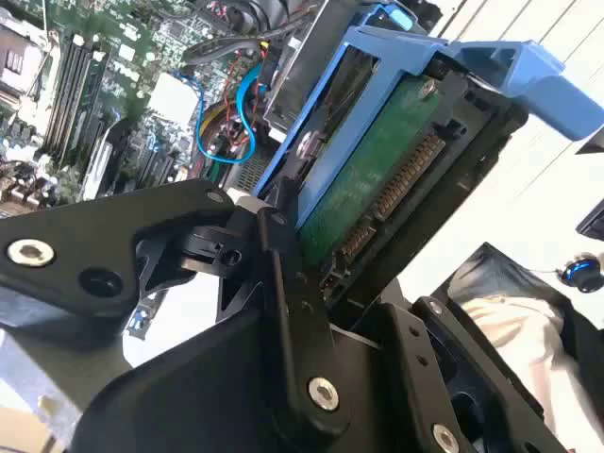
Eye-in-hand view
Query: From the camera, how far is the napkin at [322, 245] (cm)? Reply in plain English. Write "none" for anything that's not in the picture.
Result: none
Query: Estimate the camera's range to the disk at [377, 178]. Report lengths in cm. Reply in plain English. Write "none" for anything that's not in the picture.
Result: The disk at [377, 178] has a depth from the camera of 11 centimetres.
